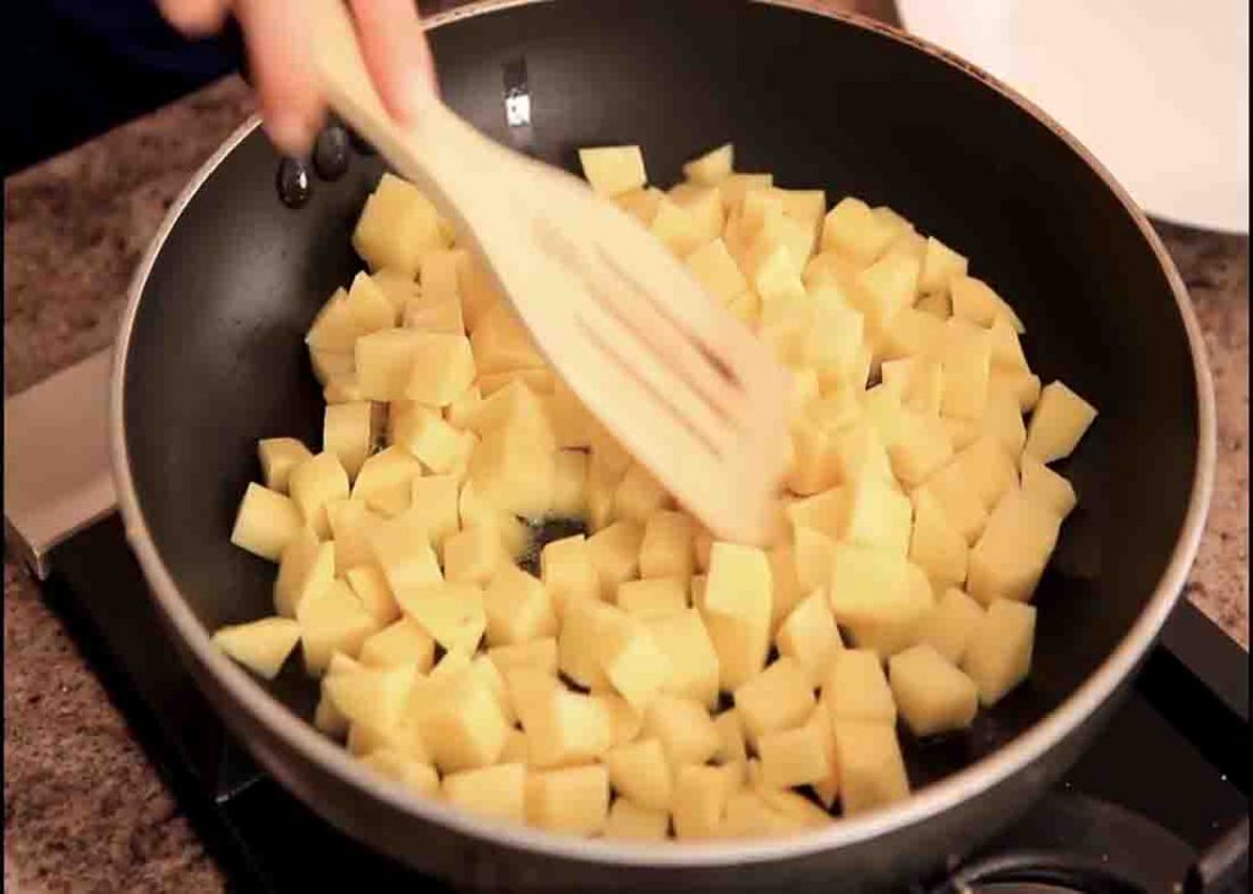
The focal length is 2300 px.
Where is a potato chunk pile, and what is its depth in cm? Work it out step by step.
Pixel: (646, 590)
Opposite edges: (220, 634), (1066, 483)
Size in pixels = sqrt((1066 - 220)^2 + (634 - 483)^2) = 859 px
Real size: about 21.3 cm
Depth = focal length * real size / size in pixels = 2300 * 21.3 / 859 = 57.0 cm
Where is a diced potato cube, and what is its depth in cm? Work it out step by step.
Pixel: (738, 610)
Opposite edges: (737, 544), (739, 684)
Size in pixels = sqrt((739 - 737)^2 + (684 - 544)^2) = 140 px
Real size: about 3.3 cm
Depth = focal length * real size / size in pixels = 2300 * 3.3 / 140 = 54.2 cm
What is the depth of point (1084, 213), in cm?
60.3
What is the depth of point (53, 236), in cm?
71.9
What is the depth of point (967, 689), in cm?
54.2
